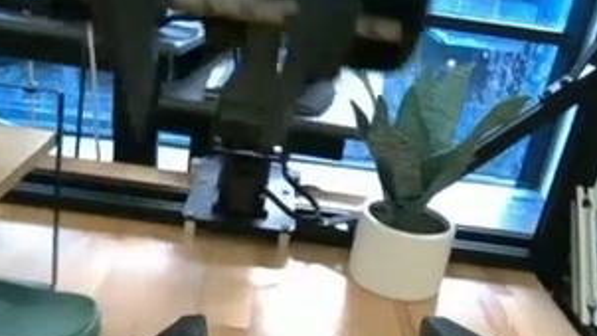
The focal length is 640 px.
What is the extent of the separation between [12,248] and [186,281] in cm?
18.2

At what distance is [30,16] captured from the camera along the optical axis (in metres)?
1.052

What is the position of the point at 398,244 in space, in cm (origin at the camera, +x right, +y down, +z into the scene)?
(9.9, 7.7, 64.3)

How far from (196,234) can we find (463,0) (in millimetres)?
2962

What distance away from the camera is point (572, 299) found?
0.696 metres

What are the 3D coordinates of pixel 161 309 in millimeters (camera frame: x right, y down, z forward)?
(-127, 130, 571)

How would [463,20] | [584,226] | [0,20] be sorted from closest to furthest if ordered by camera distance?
[584,226] → [0,20] → [463,20]

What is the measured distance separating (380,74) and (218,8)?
0.294 feet

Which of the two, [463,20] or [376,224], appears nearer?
[376,224]

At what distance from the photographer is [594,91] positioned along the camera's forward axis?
0.697m

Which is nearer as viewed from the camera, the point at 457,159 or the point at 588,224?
the point at 457,159

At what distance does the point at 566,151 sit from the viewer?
2.383 feet

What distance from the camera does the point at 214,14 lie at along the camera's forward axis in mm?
320

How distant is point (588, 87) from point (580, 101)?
0.016 m

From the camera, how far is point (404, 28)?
317mm

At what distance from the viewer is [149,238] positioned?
0.702 metres

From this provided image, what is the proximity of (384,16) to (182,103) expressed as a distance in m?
0.754

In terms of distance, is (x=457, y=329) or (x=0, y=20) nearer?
(x=457, y=329)

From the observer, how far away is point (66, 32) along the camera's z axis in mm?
1025

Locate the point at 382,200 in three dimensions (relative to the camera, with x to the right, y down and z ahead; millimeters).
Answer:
(90, 37, 705)

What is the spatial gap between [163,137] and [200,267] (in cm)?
44.8

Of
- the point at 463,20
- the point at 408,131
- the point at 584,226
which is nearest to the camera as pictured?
the point at 408,131

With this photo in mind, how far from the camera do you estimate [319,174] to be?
3.016ft
